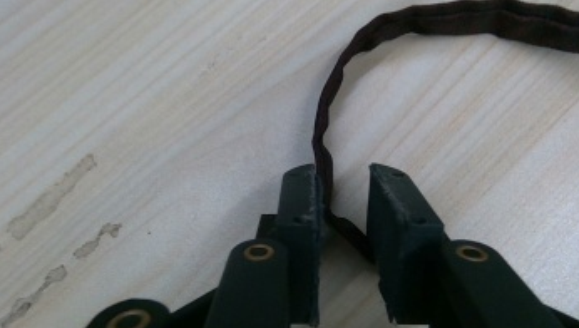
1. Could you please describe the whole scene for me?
A dark, narrow strip that looks like a cord or strap curves across a pale surface with a wood-grain look. Two dark gripper fingers reach in from the bottom, with part of the strip passing between them. A few greyish worn or stained patches show on the surface at the left.
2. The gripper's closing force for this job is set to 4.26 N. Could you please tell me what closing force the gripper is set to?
4.26 N
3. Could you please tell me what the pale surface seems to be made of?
It seems to be made of wood or a wood-look laminate.
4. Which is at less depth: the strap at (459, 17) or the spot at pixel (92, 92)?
It's the strap at (459, 17).
